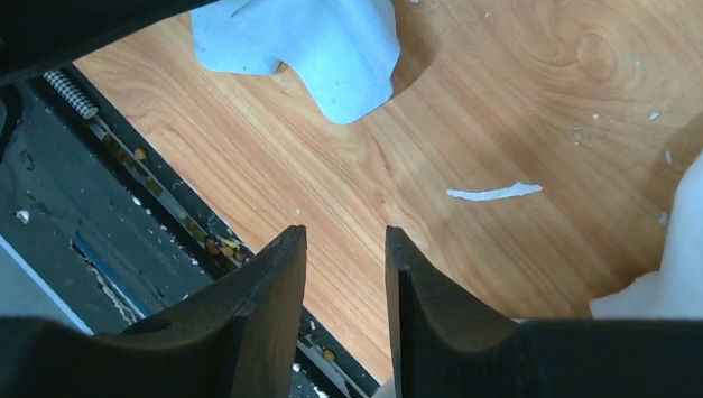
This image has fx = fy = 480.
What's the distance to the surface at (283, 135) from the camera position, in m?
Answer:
Maybe 0.204 metres.
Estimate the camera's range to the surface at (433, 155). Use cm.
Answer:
That's 17.9 centimetres.
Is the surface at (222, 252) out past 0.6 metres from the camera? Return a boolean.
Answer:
False
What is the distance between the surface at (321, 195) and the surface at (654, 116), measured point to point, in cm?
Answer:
Roughly 12.6 centimetres.
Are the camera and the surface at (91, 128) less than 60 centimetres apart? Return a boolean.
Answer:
True
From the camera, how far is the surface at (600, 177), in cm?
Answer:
The depth is 15.7 centimetres.
